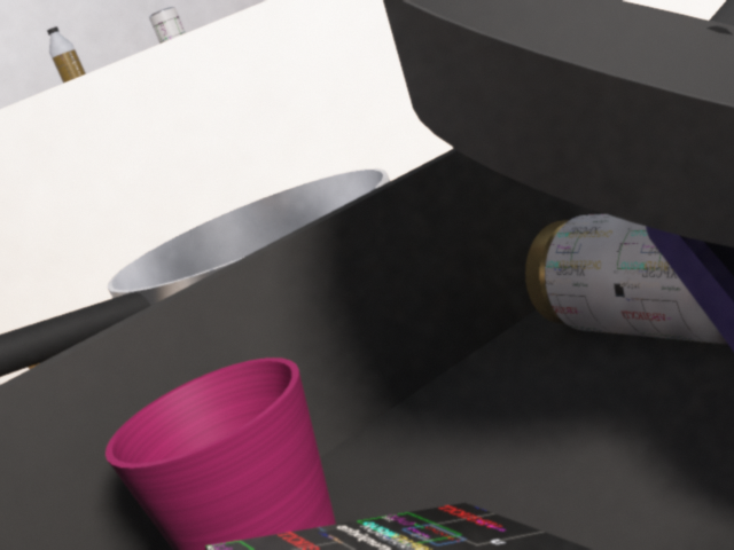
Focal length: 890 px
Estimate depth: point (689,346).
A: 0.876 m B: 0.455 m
B

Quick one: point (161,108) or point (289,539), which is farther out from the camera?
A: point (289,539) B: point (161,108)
B

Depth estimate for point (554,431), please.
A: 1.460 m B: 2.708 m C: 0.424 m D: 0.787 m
C

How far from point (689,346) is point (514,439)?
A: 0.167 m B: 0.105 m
B

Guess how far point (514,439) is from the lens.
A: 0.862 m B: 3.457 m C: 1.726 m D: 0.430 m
D

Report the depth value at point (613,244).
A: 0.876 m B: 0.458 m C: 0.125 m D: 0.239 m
B

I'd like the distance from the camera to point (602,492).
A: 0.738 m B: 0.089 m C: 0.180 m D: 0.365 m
D

